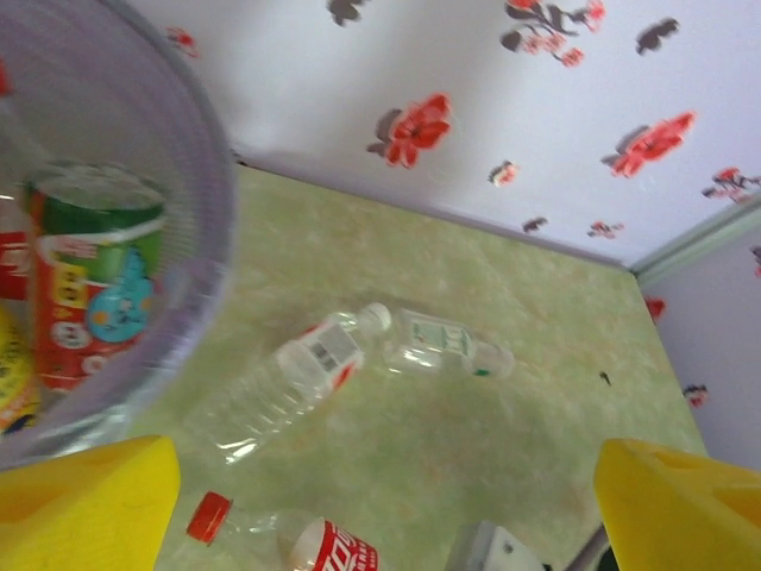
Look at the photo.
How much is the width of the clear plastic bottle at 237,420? 5.9 cm
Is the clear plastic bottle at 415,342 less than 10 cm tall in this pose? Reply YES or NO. YES
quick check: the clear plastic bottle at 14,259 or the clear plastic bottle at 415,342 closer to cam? the clear plastic bottle at 14,259
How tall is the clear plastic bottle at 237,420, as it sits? 6.2 cm
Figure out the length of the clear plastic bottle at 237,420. 21.8 cm
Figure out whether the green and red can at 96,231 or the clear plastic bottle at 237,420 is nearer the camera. the green and red can
